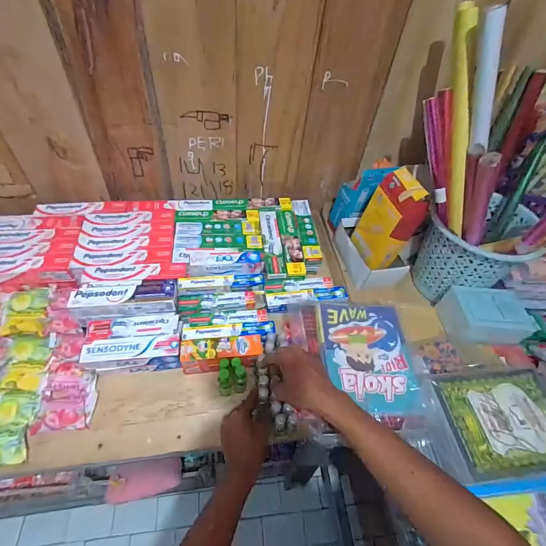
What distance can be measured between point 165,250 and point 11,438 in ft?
1.470

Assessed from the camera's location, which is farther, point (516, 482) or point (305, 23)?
point (305, 23)

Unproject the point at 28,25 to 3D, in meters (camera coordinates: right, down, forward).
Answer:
(-0.466, -0.472, 0.598)

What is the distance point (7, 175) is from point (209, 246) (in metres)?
0.565

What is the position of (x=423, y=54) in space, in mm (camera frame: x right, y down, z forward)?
(337, -493, 735)

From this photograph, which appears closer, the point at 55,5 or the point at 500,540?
the point at 500,540

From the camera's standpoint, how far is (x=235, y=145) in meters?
0.844

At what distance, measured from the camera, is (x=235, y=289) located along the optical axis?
73.8 centimetres

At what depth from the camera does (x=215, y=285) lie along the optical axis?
715 mm

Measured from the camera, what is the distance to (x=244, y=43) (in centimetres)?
68.4

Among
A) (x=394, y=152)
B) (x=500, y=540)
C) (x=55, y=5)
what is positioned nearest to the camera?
(x=500, y=540)

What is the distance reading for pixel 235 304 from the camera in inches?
28.30

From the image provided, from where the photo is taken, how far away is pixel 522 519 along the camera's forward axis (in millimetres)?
501

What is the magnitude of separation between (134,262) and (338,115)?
2.045 ft

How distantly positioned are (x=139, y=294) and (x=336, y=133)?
2.099 feet

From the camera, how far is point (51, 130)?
2.462ft

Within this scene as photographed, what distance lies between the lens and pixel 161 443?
22.95 inches

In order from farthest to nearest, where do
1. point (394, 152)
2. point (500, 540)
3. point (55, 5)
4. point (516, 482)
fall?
point (394, 152) > point (55, 5) > point (516, 482) > point (500, 540)

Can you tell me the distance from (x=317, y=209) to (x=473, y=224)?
47.6 centimetres

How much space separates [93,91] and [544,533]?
1145 mm

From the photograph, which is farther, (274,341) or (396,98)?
(396,98)

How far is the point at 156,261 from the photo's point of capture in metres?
0.753

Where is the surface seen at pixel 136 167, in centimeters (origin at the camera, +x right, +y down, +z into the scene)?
(-36.8, -28.4, 85.7)
